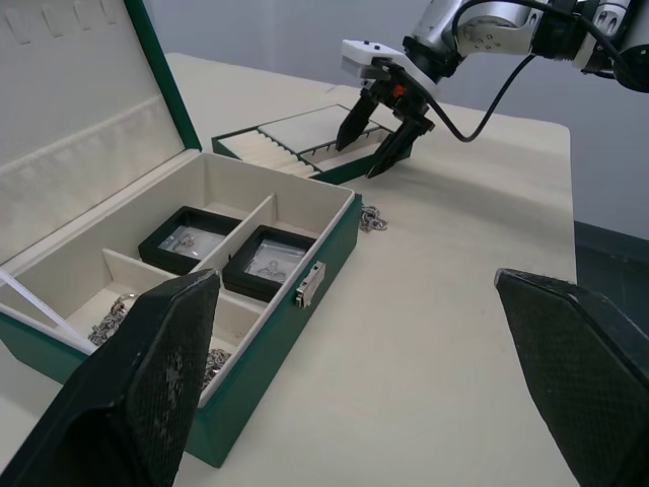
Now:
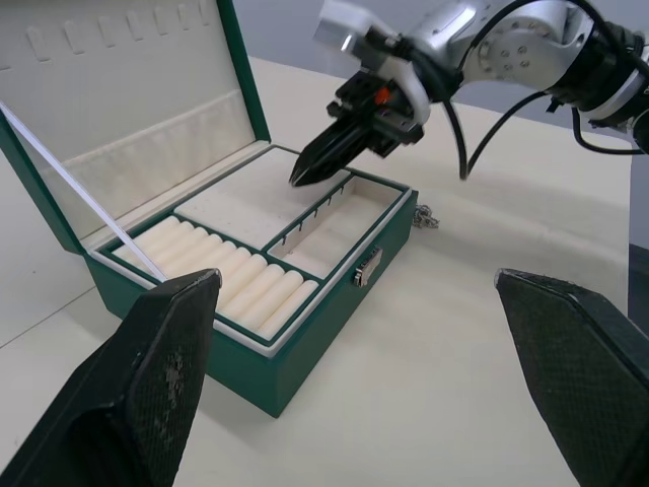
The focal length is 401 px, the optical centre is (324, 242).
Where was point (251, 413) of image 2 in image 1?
[190, 465]
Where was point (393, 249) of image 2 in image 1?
[339, 259]
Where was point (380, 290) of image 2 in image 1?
[329, 304]
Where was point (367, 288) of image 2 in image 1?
[312, 308]
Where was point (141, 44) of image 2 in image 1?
[30, 48]
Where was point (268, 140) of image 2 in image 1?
[198, 148]
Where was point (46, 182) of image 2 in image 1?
out of view
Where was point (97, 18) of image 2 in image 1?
out of view
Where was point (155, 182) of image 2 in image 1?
[66, 206]
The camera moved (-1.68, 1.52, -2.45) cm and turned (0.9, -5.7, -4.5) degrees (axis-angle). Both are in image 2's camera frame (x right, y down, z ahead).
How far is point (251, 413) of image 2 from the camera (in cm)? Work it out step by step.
Match in image 1: (190, 465)
Lens distortion: small
Without the rotation = (190, 465) rotated by (-0.9, 5.7, 4.5) degrees = (215, 457)
Parallax in y = 457 - 413 = 44 px
Pixels from centre = 457 - 242 = 215 px
Depth = (focal length · move down - pixels from centre · move ahead) / parallax = (401 · 1.52 - 215 · (-2.45)) / 44 = (609.52 - (-526.75)) / 44 = 1136.27 / 44 = 25.8 cm
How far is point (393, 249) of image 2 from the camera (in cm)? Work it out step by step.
Match in image 1: (339, 259)
Lens distortion: small
Without the rotation = (339, 259) rotated by (-0.9, 5.7, 4.5) degrees = (378, 268)
Parallax in y = 268 - 249 = 19 px
Pixels from centre = 268 - 242 = 26 px
Depth = (focal length · move down - pixels from centre · move ahead) / parallax = (401 · 1.52 - 26 · (-2.45)) / 19 = (609.52 - (-63.7)) / 19 = 673.22 / 19 = 35.4 cm
